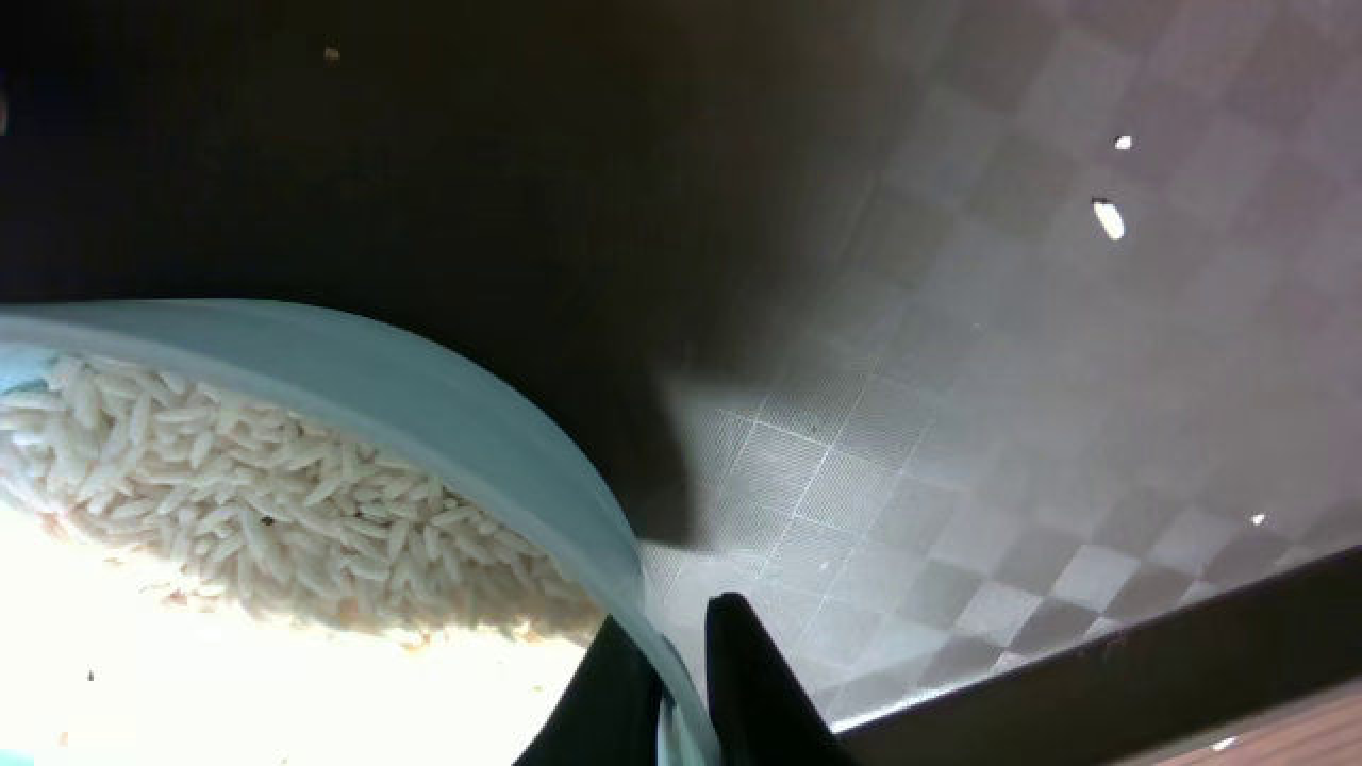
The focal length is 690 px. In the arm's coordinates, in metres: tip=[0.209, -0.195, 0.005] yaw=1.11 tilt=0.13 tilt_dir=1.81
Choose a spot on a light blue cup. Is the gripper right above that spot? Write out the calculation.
Light blue cup: pixel (309, 358)
Where the gripper would land: (670, 566)
Error right in the image ≈ -0.041 m
Error up in the image ≈ 0.041 m
Image right, in the arm's axes = (cos(yaw), sin(yaw)) = (cos(1.11), sin(1.11)) = (0.445, 0.896)
Image up, in the arm's axes = (-sin(yaw), cos(yaw)) = (-0.896, 0.445)
Move = error right × image right + error up × image up = -0.041 × (0.445, 0.896) + 0.041 × (-0.896, 0.445) = (-0.055, -0.018) m
Target = tip + move = (0.209, -0.195) + (-0.055, -0.018) = (0.154, -0.213) m
Length of the move = √((-0.055)² + (-0.018)²) = 0.058 m
Lined up (within 0.02 m)? 0.058 ≥ 0.02, so no
